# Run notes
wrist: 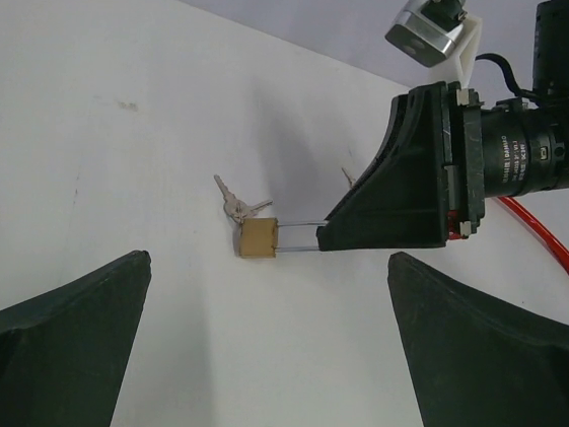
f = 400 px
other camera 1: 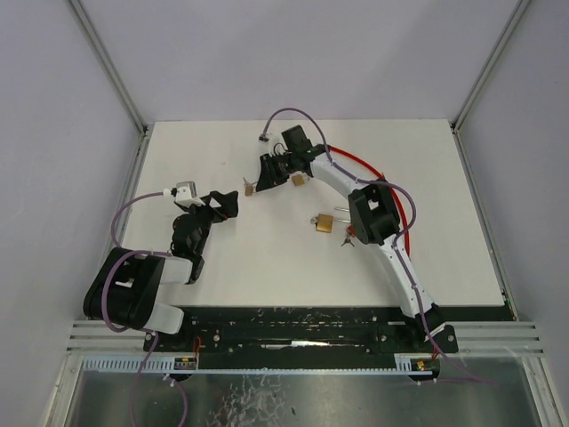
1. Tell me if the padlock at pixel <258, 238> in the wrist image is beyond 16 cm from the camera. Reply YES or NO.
YES
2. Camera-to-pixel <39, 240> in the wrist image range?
about 23 cm
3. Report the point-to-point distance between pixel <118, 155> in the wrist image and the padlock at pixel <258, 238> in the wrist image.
about 12 cm
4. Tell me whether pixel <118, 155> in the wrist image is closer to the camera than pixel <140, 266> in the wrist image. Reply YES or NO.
NO
